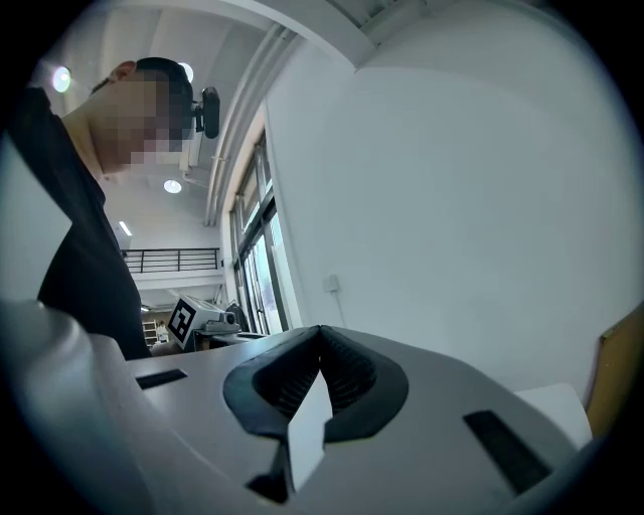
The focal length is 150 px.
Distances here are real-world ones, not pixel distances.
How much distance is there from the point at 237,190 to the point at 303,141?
11.785 ft

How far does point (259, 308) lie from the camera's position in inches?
101.64

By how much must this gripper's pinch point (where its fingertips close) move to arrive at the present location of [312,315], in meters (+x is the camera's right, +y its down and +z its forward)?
(-0.059, 0.344, 0.859)

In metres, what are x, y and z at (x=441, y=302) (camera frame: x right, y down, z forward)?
(0.419, 0.165, 0.444)

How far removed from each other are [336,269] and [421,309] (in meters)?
0.449

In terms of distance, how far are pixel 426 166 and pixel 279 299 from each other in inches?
78.41

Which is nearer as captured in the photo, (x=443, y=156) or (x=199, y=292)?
(x=443, y=156)

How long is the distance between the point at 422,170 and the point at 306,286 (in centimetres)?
89.7

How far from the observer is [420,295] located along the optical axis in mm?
502

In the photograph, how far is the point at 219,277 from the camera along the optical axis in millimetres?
4499

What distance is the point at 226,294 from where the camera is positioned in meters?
3.911

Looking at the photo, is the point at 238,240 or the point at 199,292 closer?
the point at 238,240

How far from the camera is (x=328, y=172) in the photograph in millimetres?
822

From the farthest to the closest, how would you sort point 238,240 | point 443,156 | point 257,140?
point 238,240 > point 257,140 > point 443,156

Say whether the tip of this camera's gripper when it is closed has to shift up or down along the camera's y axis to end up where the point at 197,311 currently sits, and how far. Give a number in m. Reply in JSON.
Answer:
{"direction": "down", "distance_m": 0.028}

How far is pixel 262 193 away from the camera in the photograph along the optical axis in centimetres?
230.3

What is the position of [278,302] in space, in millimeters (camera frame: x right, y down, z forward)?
(-587, 622, 1929)

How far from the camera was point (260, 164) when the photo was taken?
8.286 ft

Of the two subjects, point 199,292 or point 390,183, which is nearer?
point 390,183

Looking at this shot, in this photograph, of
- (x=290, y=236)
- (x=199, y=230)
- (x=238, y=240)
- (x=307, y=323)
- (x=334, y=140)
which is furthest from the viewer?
(x=199, y=230)

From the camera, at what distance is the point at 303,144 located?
0.997 meters

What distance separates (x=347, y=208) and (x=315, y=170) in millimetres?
396

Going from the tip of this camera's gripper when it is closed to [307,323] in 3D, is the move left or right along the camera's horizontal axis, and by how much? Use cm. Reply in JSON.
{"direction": "left", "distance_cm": 9.6}

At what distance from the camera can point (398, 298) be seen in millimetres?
565

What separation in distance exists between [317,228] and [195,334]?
2.650 ft

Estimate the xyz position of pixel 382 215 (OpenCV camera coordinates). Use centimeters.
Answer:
(25.5, -16.8, 60.4)

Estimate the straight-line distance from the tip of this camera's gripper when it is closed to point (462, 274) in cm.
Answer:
55.0
